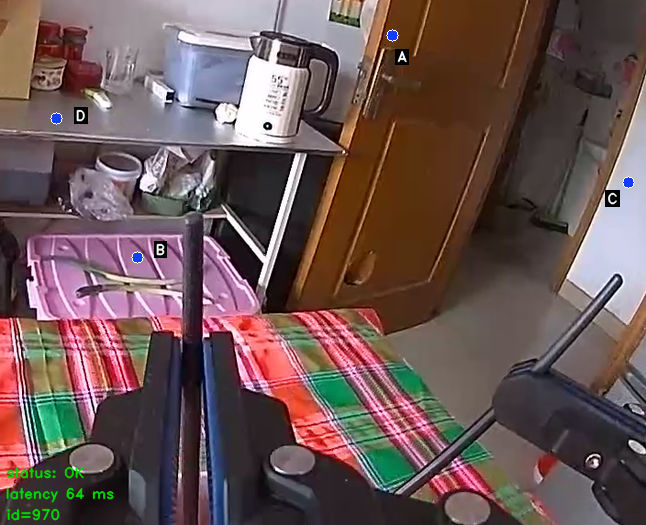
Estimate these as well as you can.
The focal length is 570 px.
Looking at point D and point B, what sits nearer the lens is point D.
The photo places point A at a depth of 1.32m.
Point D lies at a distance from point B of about 0.47m.
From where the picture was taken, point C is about 2.63m away.
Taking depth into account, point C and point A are 1.95m apart.
